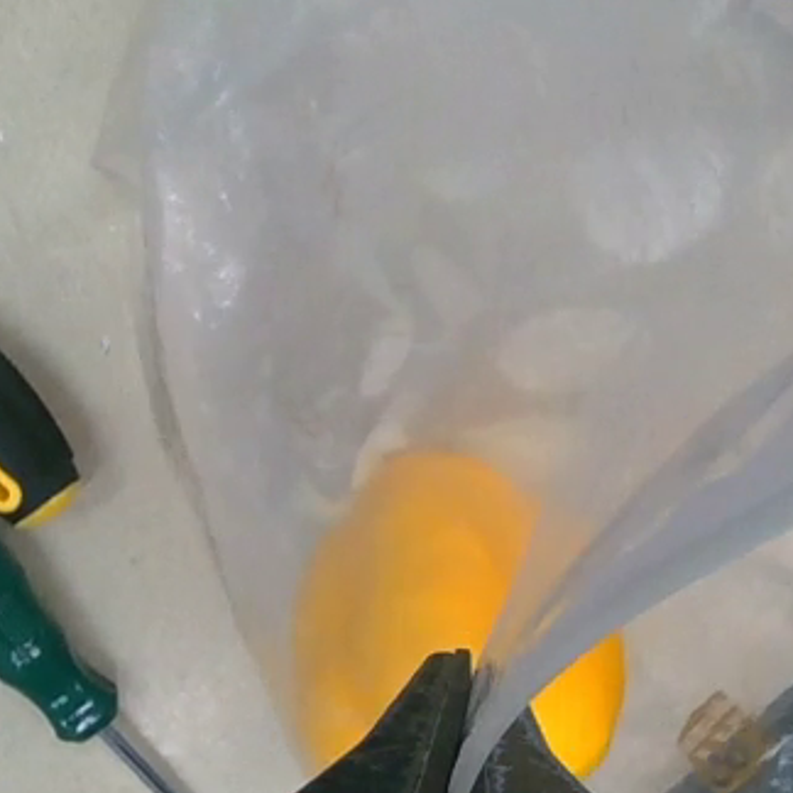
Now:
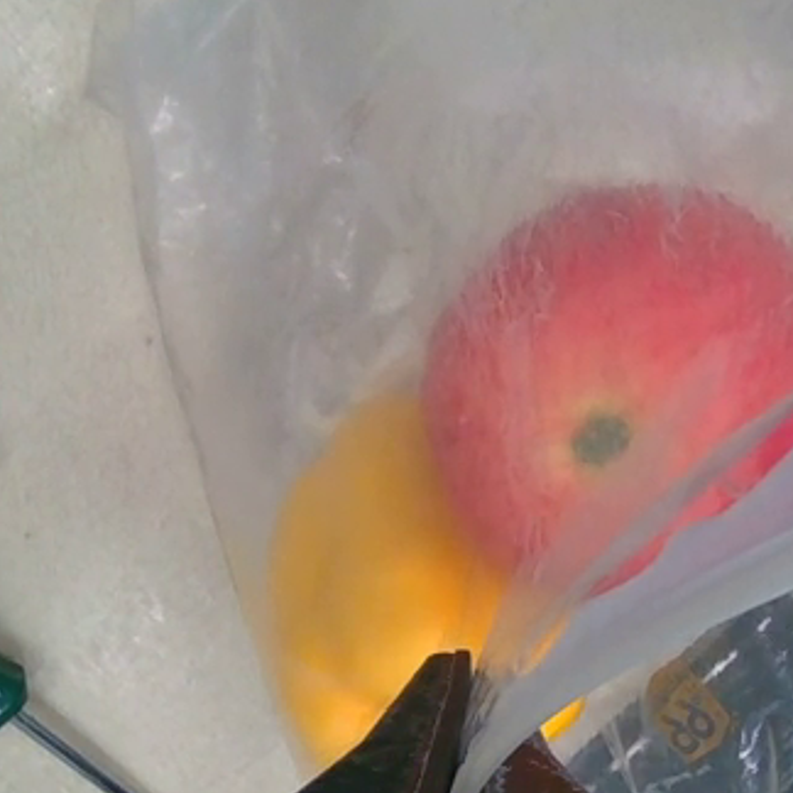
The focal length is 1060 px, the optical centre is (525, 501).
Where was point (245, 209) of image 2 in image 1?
[357, 277]
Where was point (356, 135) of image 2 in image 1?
[460, 217]
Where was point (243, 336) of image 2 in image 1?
[345, 391]
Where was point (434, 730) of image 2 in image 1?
on the gripper
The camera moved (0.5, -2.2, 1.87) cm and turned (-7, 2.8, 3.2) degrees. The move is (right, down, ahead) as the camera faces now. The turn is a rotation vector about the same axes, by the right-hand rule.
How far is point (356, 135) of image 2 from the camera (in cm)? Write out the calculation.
Same point in image 1: (460, 217)
Lens distortion: small
With the camera's turn undone = (460, 217) rotated by (7, -2.8, -3.2) degrees = (384, 77)
Disparity in y = 77 - 135 = -58 px
Pixels from centre = 77 - 501 = -424 px
Depth = (focal length · move down - pixels from centre · move ahead) / disparity = (1060 · (-2.2) - (-424) · 1.87) / (-58) = (-2332 - (-792.88)) / (-58) = -1539.12 / (-58) = 26.5 cm
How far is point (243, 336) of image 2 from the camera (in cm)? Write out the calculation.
Same point in image 1: (345, 391)
Lens distortion: small
With the camera's turn undone = (345, 391) rotated by (7, -2.8, -3.2) degrees = (277, 268)
Disparity in y = 268 - 336 = -68 px
Pixels from centre = 268 - 501 = -233 px
Depth = (focal length · move down - pixels from centre · move ahead) / disparity = (1060 · (-2.2) - (-233) · 1.87) / (-68) = (-2332 - (-435.71)) / (-68) = -1896.29 / (-68) = 27.9 cm
